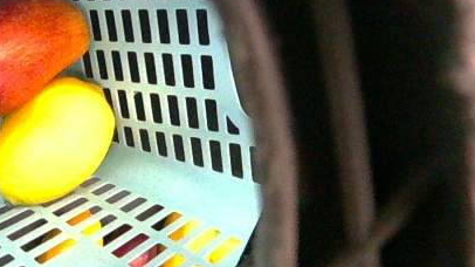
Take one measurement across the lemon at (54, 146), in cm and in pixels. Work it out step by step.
Physical size ≈ 5.9 cm
Endpoints: (23, 106), (82, 181)
Apparent size = √((82 − 23)² + (181 − 106)²) = 95 px
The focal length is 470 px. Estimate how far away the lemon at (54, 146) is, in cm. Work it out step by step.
Depth = focal length × physical size / apparent size = 470 × 5.9 / 95 = 29.2 cm
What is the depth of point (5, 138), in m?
0.271
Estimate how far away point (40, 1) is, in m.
0.264
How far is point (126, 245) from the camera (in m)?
0.262
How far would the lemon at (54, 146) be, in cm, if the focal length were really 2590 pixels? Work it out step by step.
Depth = focal length × physical size / apparent size = 2590 × 5.9 / 95 = 160.9 cm
